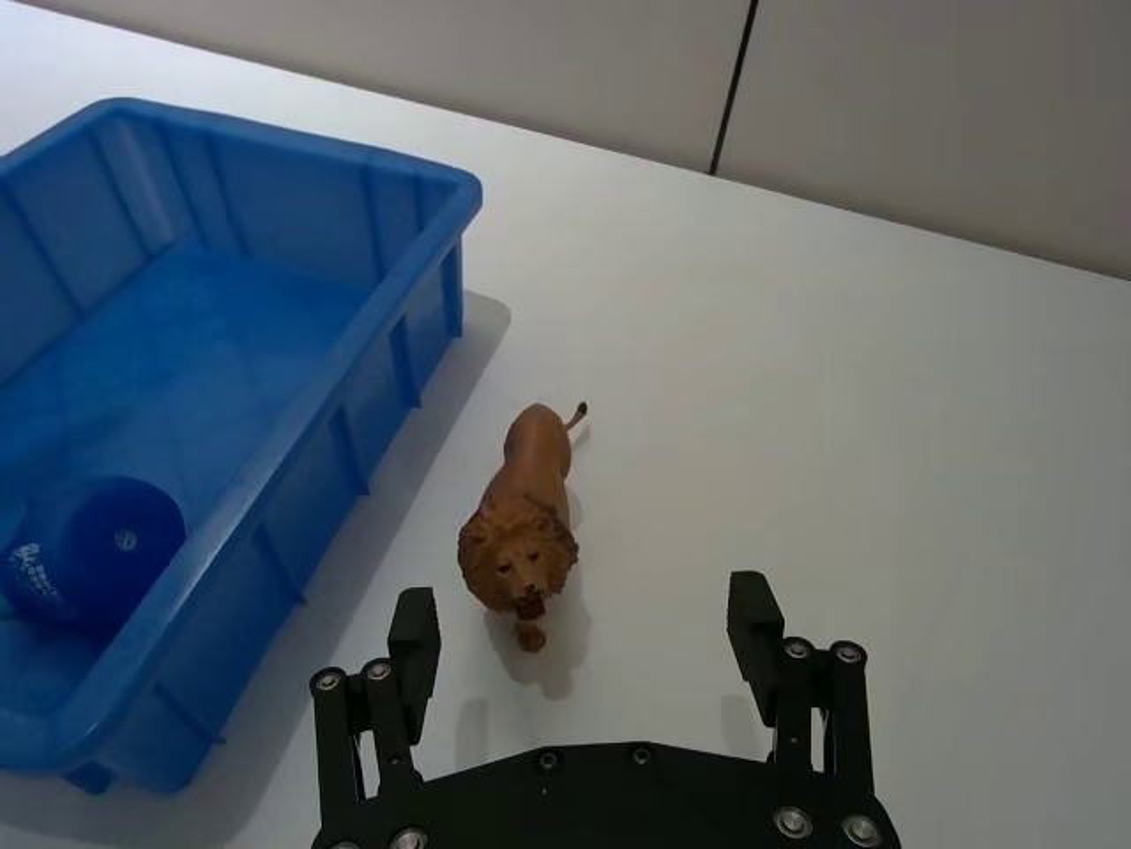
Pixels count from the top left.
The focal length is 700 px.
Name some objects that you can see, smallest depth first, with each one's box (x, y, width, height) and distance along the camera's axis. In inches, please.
brown lion figurine: [458, 403, 129, 250]; 6.9 in
blue ball: [0, 478, 186, 157]; 7.3 in
blue plastic bin: [0, 101, 481, 691]; 12.4 in

